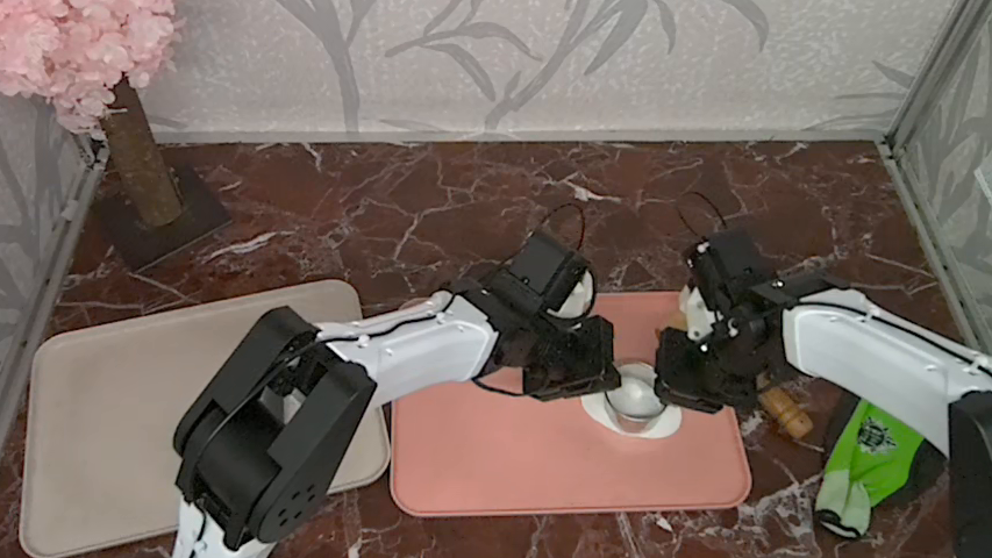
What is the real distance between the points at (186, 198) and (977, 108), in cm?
104.3
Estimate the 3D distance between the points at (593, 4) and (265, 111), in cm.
49.0
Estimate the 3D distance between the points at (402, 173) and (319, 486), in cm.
67.1
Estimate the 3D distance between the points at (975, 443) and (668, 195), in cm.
70.7
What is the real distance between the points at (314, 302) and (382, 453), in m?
0.226
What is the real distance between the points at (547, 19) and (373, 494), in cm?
63.2
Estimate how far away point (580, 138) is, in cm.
124.3
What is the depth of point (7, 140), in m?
1.084
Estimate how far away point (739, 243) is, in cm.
77.7
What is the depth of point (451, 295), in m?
0.721
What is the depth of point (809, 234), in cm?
112.5
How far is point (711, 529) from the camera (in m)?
0.878
